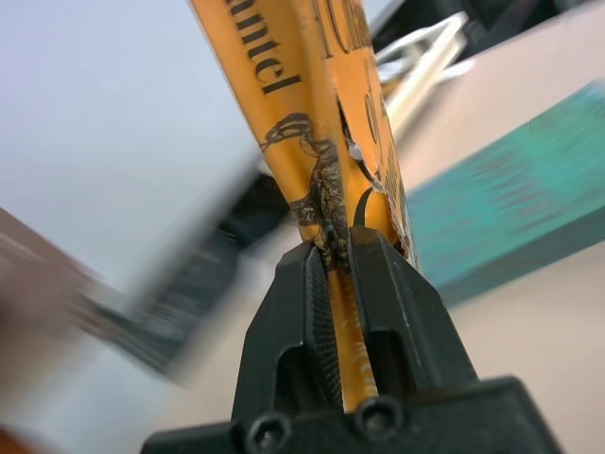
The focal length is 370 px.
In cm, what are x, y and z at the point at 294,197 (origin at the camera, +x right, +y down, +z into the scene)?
(-0.2, -0.8, 9.5)

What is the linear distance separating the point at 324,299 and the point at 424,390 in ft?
0.109

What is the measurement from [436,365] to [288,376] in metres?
0.025

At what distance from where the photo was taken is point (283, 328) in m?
0.070

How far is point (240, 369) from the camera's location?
64mm

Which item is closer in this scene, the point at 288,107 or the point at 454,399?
the point at 454,399

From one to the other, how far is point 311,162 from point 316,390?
52 mm

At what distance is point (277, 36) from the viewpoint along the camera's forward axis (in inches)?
3.40

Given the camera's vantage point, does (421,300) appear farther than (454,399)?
Yes

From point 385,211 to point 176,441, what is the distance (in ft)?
0.298

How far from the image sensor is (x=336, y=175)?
3.64 inches

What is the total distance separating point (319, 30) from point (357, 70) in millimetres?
35

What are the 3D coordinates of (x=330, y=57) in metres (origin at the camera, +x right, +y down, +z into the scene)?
(0.007, -0.042, 0.091)

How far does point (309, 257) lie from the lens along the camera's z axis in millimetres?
90

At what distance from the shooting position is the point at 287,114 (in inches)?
3.56

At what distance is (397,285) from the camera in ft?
0.236

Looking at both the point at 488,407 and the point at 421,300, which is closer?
the point at 488,407

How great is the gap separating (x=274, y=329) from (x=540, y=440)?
1.70 inches

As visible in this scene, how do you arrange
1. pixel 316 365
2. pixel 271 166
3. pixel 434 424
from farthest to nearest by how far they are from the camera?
pixel 271 166, pixel 316 365, pixel 434 424

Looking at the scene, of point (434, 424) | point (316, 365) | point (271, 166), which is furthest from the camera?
point (271, 166)

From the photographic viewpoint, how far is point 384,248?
0.084 meters

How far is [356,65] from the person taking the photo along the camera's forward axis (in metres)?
0.120

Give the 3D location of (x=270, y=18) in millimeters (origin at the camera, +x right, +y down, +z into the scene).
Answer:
(-8, -49, 86)
